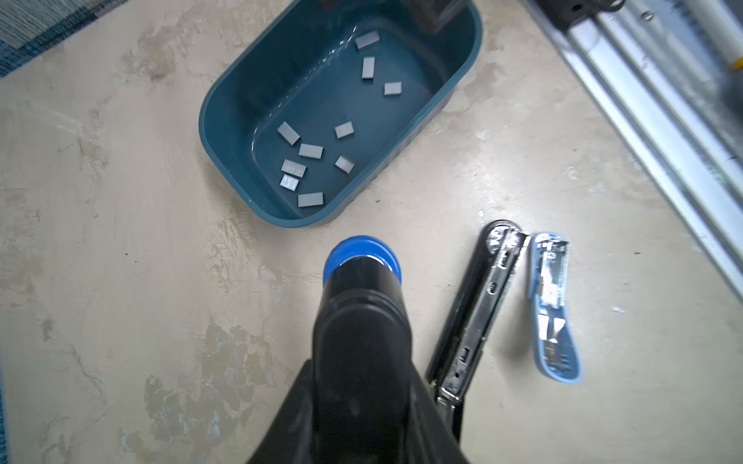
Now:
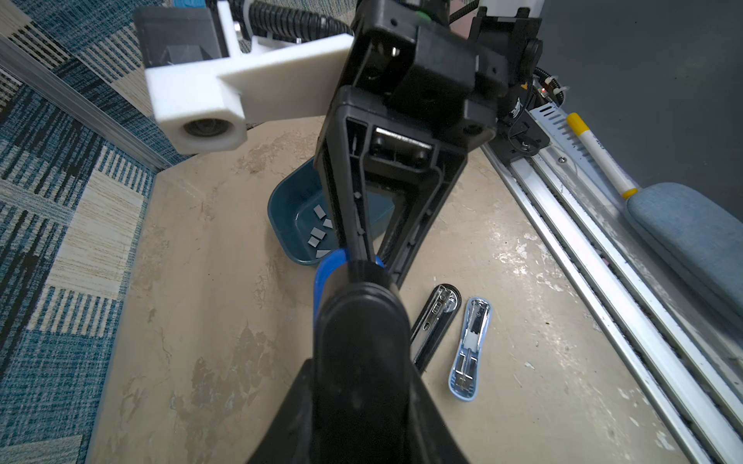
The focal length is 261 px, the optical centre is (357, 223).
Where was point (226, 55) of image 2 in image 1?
out of view
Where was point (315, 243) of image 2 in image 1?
[292, 184]
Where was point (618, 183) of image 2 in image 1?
[730, 45]
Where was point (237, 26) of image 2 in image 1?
out of view
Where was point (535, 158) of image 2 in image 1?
[604, 17]
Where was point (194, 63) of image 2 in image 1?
out of view
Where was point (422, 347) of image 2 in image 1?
[476, 310]
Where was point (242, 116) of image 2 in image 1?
out of view
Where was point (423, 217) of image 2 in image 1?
moved
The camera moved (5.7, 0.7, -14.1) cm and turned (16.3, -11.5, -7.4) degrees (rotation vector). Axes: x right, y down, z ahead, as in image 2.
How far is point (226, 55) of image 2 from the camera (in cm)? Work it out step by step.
Same point in image 1: out of view, so can't triangulate
Depth by eye ≈ 10.6 cm
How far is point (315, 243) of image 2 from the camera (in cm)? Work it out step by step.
Same point in image 1: (292, 184)
Lens distortion: small
With the camera's turn undone = (292, 184) rotated by (-16.3, 11.5, 7.4) degrees = (347, 254)
Disparity in x = 347 - 315 = 32 px
Pixels from centre = 347 - 357 = -10 px
Depth = (focal length * move right - pixels from centre * move ahead) / disparity = (261 * 5.7 - (-10) * (-14.1)) / 32 = (1487.7 - 141) / 32 = 1346.7 / 32 = 42.1 cm
